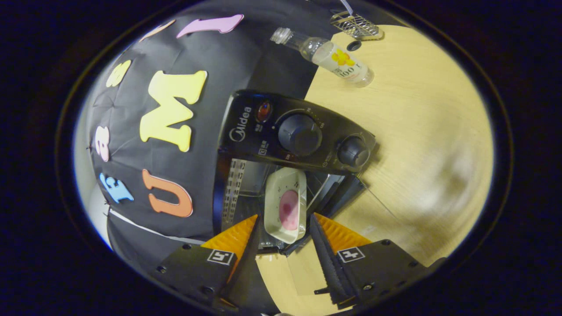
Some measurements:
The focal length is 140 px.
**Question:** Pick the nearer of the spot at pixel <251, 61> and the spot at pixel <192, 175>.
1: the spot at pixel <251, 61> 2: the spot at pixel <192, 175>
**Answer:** 1

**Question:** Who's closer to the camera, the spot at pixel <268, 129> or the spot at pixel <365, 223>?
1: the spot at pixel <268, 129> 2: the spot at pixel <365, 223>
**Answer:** 1

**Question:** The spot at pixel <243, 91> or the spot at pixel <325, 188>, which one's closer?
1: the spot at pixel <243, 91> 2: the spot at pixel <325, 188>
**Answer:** 1

